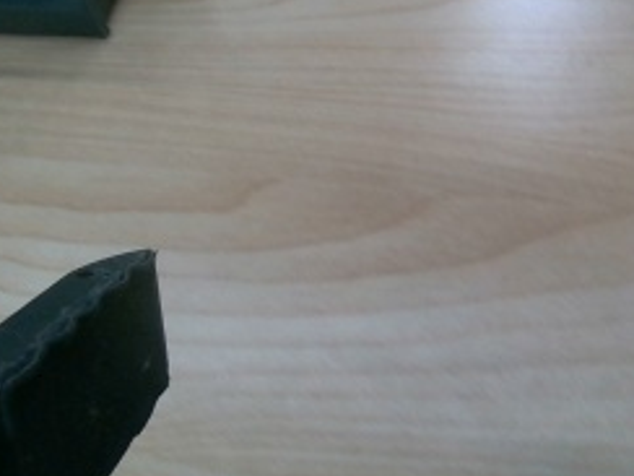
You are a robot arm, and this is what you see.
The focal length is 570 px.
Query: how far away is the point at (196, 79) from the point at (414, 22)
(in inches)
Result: It comes to 3.3 inches.
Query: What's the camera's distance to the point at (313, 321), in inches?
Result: Looks like 6.1 inches.
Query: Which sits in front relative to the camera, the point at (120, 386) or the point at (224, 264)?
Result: Going with the point at (120, 386).
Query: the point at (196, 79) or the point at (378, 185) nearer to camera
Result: The nearer one is the point at (378, 185).
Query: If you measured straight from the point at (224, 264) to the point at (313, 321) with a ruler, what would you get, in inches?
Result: I'd say 1.3 inches.
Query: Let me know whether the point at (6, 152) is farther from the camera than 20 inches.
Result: nope
